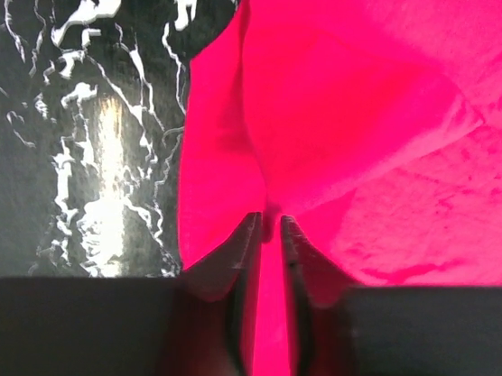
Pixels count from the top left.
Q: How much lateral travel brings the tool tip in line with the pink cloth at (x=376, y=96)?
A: right by 7.2 centimetres
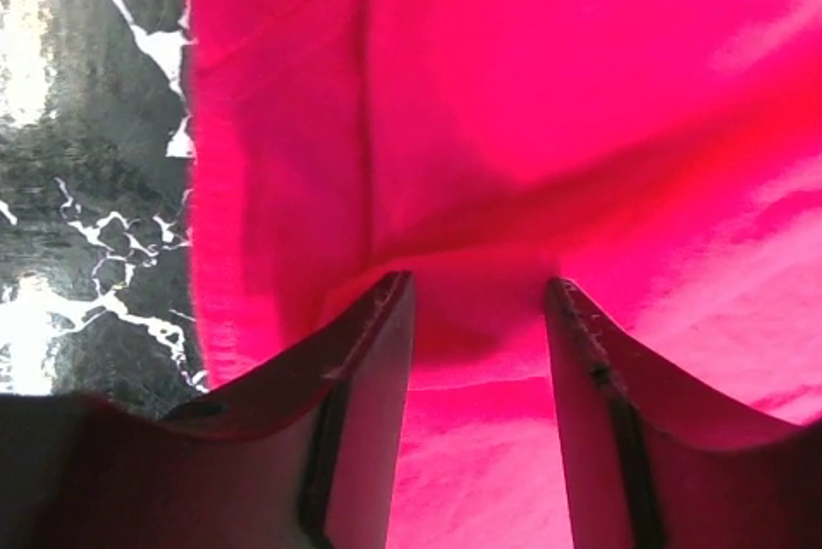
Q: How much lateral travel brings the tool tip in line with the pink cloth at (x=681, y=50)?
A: right by 4.4 centimetres
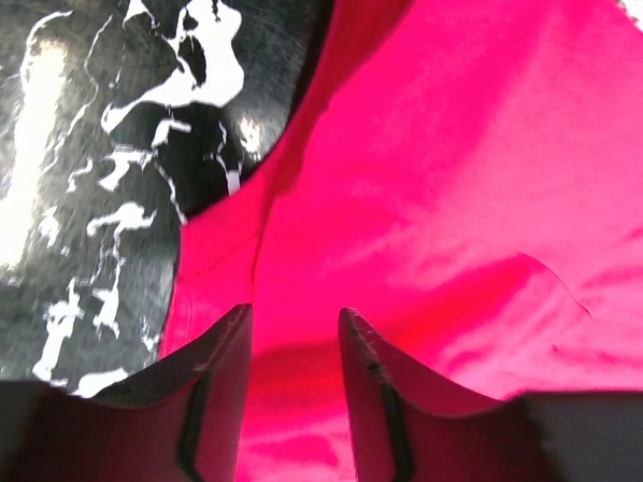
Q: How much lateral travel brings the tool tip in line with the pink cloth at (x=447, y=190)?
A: right by 6.7 centimetres
